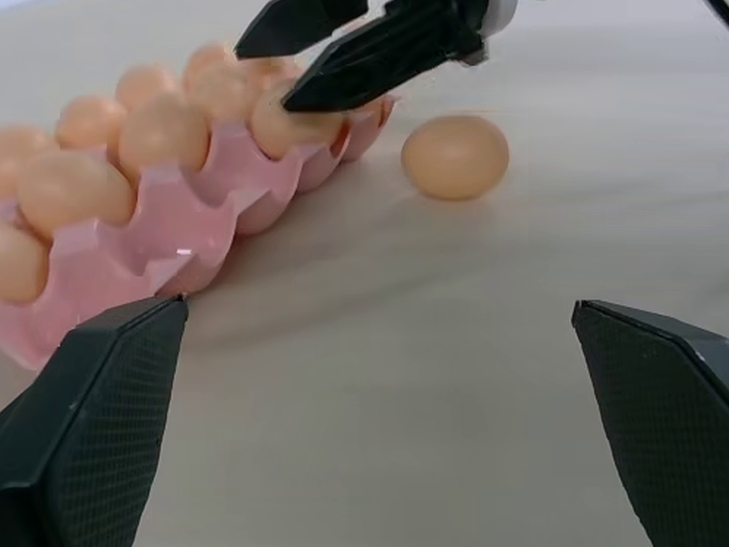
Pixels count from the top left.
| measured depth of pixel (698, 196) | 28cm |
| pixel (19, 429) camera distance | 6cm |
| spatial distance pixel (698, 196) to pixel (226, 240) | 22cm |
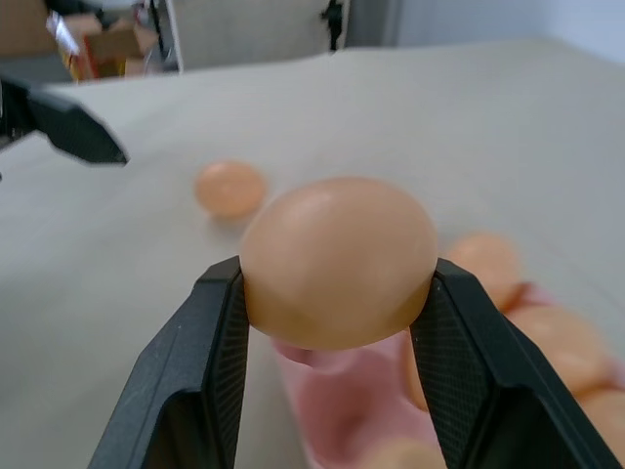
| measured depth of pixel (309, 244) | 8cm |
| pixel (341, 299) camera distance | 8cm |
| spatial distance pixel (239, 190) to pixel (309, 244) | 21cm |
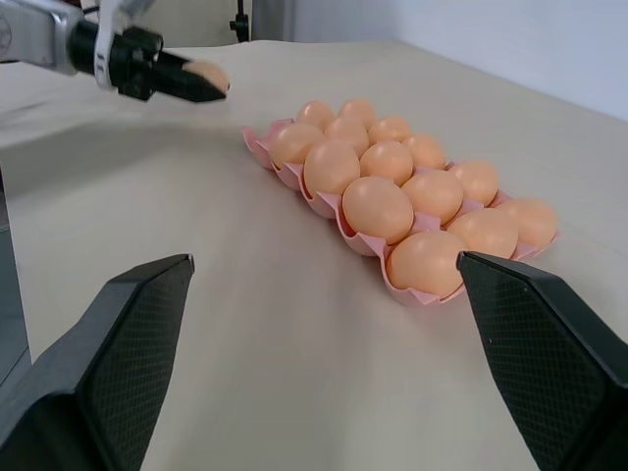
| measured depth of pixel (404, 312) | 23cm |
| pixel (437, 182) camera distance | 28cm |
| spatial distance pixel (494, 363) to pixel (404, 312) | 15cm |
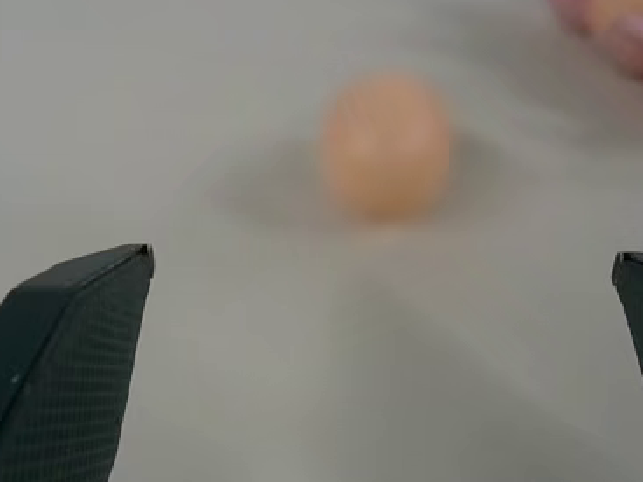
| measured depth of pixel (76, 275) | 8cm |
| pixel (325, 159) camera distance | 19cm |
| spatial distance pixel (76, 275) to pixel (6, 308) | 1cm |
